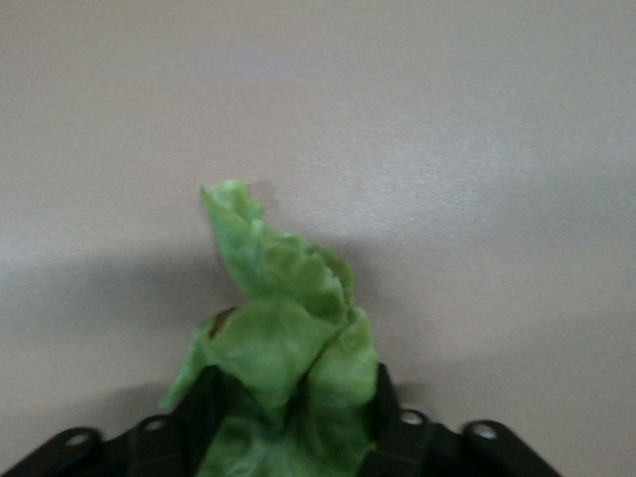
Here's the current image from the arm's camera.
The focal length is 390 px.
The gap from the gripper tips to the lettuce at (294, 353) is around 4.6 centimetres.
